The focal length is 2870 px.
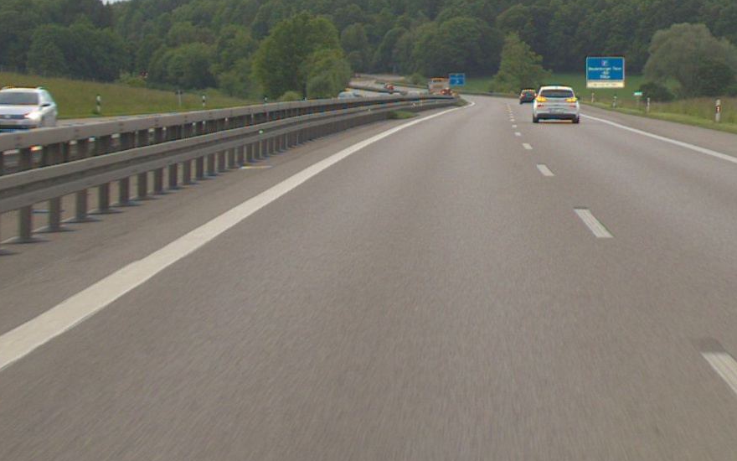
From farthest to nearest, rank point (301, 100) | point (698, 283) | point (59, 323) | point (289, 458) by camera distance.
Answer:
1. point (301, 100)
2. point (698, 283)
3. point (59, 323)
4. point (289, 458)

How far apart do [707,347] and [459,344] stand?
142 cm

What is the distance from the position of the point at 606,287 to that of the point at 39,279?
4.43 metres

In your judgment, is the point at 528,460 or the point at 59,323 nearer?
the point at 528,460

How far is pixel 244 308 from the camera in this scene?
61.5 feet

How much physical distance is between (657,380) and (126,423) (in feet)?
10.5

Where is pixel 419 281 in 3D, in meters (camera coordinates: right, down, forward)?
(0.38, 0.38, 21.61)

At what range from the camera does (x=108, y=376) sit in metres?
14.6

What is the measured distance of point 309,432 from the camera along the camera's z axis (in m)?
12.4

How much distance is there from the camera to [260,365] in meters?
15.2

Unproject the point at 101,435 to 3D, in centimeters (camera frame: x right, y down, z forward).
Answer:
(-113, 87, 1233)

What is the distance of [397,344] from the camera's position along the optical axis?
16517 millimetres

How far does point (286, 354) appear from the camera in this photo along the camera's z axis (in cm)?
1589

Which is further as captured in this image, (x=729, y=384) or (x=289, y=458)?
(x=729, y=384)

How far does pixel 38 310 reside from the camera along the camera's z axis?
1854cm

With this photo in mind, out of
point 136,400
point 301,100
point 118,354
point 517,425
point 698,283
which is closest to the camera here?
point 517,425

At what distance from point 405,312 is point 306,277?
301 cm

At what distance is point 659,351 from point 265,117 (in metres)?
37.5

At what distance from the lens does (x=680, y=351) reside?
16.1 m

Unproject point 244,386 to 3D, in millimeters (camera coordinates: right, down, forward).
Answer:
(-611, 761, 14187)

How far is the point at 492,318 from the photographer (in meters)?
18.2

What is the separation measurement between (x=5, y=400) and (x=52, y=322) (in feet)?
14.2

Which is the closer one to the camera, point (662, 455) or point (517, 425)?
point (662, 455)
